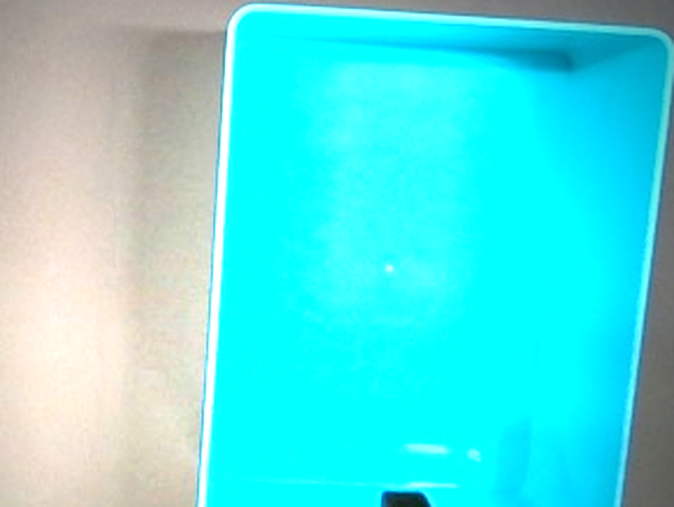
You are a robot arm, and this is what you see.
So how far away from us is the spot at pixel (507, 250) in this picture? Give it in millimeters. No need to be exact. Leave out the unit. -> 622
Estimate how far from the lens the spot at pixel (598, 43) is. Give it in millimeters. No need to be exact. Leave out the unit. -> 522
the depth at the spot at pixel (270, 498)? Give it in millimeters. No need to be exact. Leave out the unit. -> 606
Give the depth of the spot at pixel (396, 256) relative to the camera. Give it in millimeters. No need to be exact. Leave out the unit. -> 609
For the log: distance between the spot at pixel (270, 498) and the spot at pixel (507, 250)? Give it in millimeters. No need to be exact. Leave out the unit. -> 226
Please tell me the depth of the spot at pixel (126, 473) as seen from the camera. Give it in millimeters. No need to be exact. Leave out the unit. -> 605
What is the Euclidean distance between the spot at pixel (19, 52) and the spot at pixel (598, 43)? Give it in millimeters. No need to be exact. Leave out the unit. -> 341
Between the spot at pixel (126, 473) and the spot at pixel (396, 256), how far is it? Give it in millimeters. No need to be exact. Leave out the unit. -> 231
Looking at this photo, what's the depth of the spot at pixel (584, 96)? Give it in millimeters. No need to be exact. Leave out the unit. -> 587
